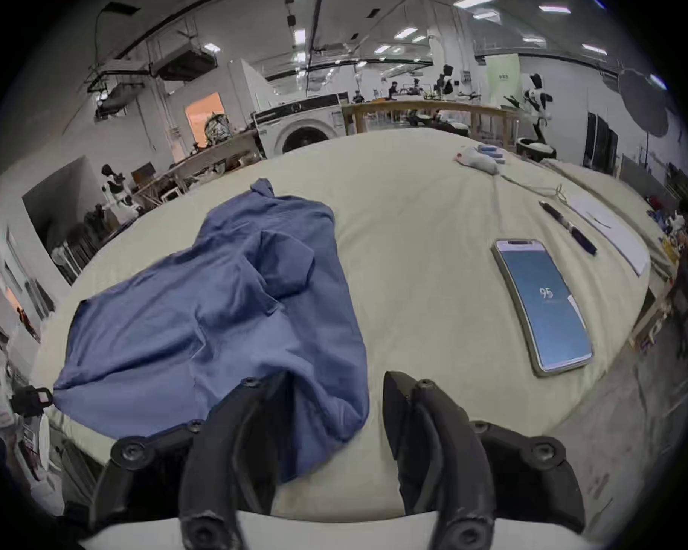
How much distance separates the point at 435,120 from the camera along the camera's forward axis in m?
3.25

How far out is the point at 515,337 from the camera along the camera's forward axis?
0.13 meters

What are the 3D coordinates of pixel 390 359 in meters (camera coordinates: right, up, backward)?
(0.034, -0.061, -0.146)

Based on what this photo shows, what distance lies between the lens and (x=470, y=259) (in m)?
0.20

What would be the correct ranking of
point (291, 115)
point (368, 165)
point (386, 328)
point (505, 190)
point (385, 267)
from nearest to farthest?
point (386, 328) → point (385, 267) → point (505, 190) → point (368, 165) → point (291, 115)

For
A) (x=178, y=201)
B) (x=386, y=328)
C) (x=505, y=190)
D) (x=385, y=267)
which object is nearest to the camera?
(x=386, y=328)

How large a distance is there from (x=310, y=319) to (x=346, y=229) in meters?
0.14

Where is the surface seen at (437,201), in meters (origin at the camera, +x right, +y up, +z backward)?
(0.142, 0.112, -0.293)

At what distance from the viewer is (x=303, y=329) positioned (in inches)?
7.41

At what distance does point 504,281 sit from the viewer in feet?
0.55

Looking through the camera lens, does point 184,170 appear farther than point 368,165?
Yes

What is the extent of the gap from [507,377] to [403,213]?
233mm

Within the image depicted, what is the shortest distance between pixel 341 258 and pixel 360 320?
86 mm

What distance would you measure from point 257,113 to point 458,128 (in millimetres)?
3719

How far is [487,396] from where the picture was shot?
10.8 centimetres

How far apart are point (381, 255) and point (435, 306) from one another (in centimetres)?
8.4

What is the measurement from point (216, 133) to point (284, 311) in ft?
5.92

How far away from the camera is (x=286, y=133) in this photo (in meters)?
1.23

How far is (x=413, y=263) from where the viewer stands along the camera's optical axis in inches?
8.25

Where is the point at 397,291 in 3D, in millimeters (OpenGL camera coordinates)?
(49, -14, -189)

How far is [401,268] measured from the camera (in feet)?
0.69

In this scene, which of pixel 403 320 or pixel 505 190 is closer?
pixel 403 320

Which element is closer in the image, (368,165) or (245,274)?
(245,274)
